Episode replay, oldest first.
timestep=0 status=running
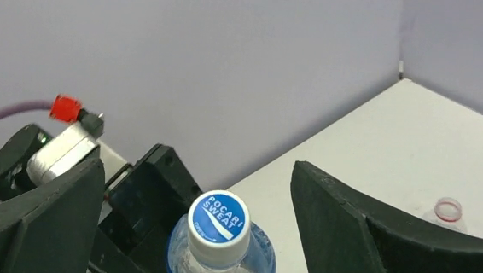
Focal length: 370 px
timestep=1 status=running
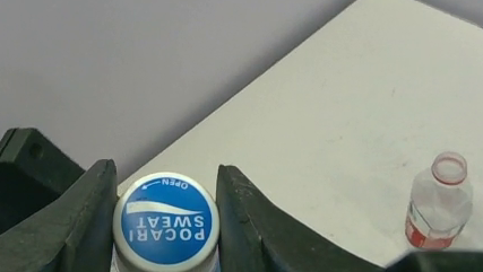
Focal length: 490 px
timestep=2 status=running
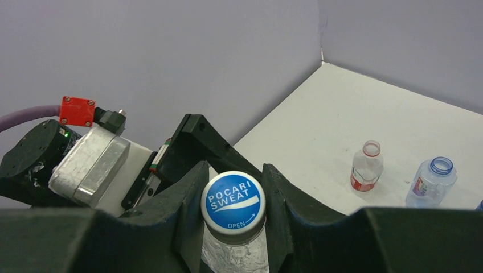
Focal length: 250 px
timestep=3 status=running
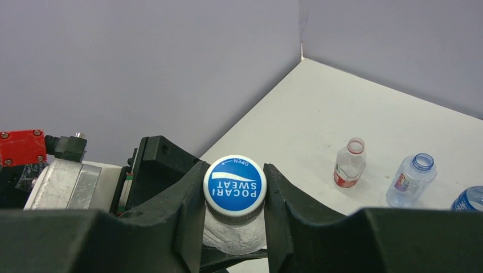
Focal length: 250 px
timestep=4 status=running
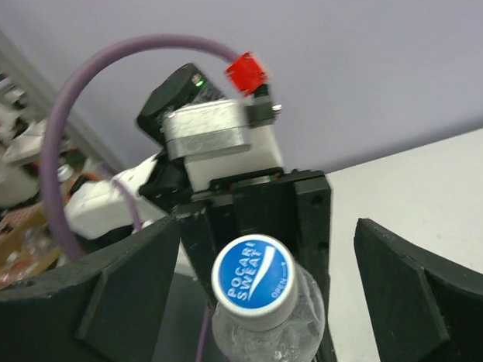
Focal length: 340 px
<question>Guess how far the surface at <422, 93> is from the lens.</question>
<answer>64.8 cm</answer>
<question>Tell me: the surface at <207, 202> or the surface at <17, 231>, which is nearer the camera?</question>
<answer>The surface at <207, 202></answer>
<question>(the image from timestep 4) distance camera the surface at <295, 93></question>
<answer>62.3 cm</answer>
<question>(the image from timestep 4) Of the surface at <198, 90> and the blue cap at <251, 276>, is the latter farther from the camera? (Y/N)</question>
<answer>N</answer>
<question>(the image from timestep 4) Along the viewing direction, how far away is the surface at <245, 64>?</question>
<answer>18.0 cm</answer>
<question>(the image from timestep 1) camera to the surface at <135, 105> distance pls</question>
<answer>73.1 cm</answer>
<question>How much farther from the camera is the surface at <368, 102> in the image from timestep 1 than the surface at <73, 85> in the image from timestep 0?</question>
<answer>22.1 cm</answer>
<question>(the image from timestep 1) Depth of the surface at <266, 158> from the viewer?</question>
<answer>76.7 cm</answer>
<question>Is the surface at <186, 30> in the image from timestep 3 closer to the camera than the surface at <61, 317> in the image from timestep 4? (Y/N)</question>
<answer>N</answer>
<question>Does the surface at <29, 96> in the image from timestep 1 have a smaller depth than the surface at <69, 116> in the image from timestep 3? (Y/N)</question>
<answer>N</answer>
